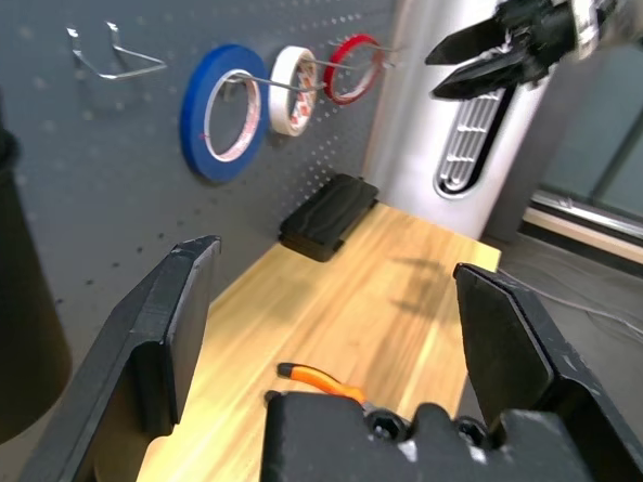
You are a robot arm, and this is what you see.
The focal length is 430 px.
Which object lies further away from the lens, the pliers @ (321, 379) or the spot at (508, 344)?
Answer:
pliers @ (321, 379)
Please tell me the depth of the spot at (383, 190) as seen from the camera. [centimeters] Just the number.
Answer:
108.1
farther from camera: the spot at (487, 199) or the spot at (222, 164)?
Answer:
spot at (487, 199)
